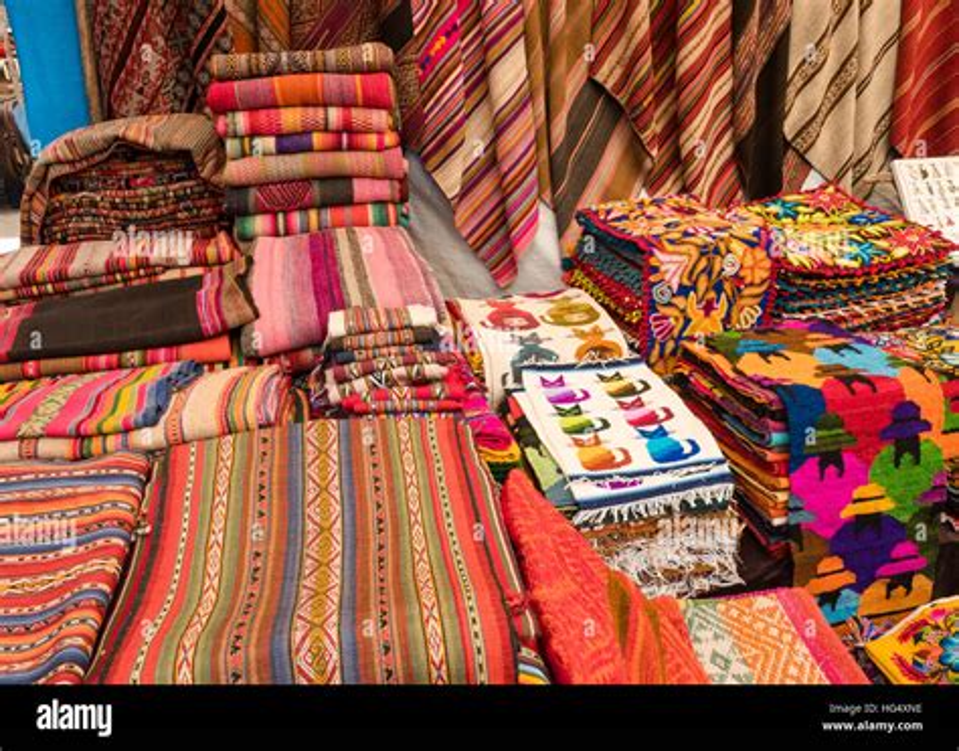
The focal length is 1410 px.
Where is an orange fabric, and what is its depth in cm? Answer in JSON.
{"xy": [591, 604], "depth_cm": 188.8}
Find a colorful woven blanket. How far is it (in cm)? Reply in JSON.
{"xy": [322, 563], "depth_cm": 194.5}
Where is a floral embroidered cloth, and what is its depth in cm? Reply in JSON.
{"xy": [672, 270], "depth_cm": 260.9}
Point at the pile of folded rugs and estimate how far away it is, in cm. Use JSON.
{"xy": [632, 472], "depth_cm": 222.6}
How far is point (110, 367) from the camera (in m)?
2.46
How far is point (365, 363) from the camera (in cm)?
239.9
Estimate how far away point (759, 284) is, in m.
2.68
